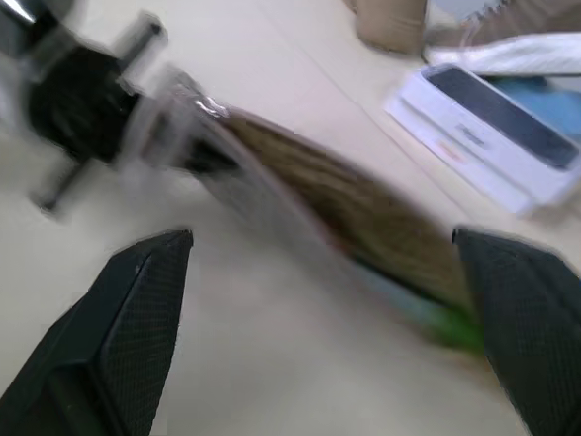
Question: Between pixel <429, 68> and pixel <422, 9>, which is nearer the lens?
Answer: pixel <429, 68>

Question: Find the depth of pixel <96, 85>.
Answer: about 18.3 centimetres

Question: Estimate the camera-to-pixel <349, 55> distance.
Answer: about 48.6 centimetres

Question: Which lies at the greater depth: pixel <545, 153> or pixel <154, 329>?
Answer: pixel <545, 153>

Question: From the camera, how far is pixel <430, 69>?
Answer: about 39.0 centimetres

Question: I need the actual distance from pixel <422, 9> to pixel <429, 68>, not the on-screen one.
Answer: about 14.4 centimetres

